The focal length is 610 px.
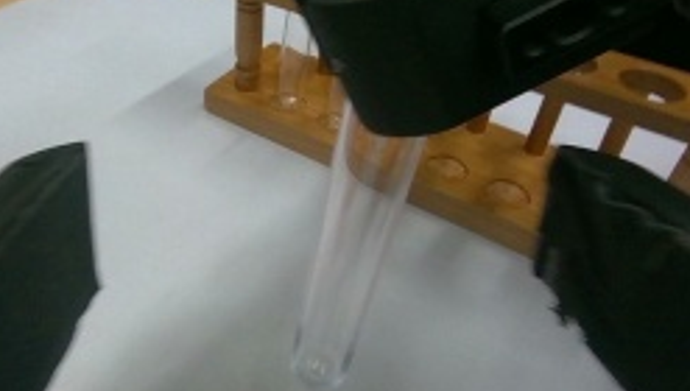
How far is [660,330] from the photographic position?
0.258ft

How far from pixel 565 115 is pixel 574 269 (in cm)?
29.5

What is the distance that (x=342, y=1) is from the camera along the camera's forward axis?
74 millimetres

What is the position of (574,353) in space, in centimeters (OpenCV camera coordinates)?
(8.6, 6.0, 24.9)

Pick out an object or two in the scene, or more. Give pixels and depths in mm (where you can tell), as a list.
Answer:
- turned wooden rack [507, 160]: 310 mm
- clear glass test tube [353, 244]

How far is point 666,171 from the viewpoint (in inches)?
13.52

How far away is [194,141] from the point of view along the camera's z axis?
1.028 feet

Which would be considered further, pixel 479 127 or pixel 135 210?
pixel 479 127

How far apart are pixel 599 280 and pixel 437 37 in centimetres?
4.1

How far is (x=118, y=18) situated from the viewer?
40.1 centimetres

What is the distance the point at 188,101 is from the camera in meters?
0.34

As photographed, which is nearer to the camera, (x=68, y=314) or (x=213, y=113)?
(x=68, y=314)

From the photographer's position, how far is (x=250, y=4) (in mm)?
291

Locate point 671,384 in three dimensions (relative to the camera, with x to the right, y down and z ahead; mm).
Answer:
(37, 22, 77)

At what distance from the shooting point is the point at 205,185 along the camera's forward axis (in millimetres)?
290

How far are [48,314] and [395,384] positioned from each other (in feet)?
0.54

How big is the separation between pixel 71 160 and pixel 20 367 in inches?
1.25
